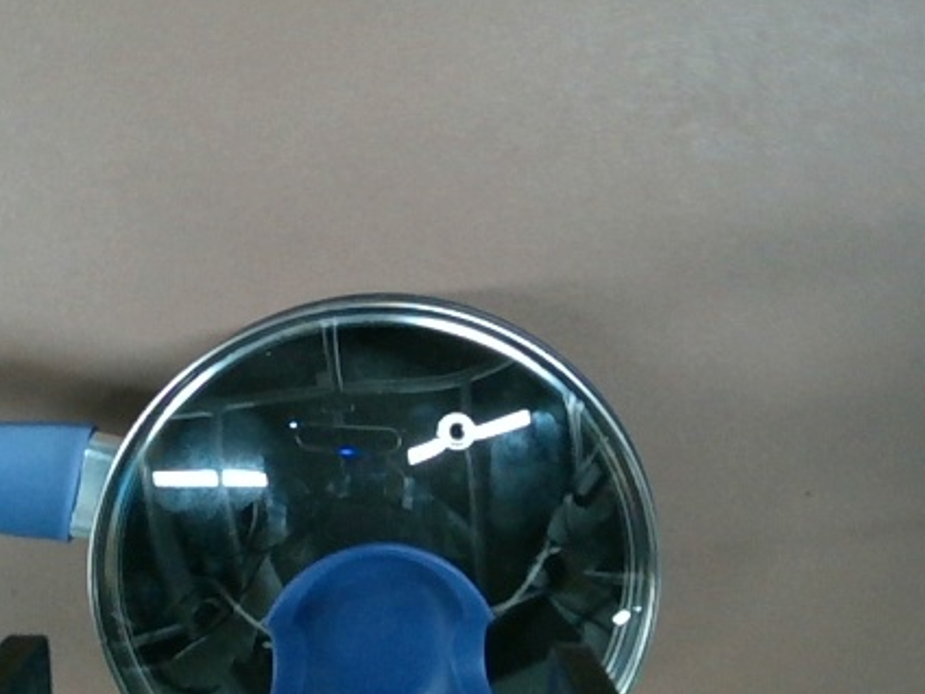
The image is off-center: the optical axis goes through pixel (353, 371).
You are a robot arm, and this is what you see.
Query: Suppose the fingertips of the gripper sit at the origin. Along the camera axes, x right, y down, z forward, where is the lid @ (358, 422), in m?
Result: [0.012, -0.047, 0.096]
Query: Using camera axes x right, y down, z forward, what displacement in m would take the gripper's fingertips to the blue knob?
Result: [0.016, 0.002, 0.045]
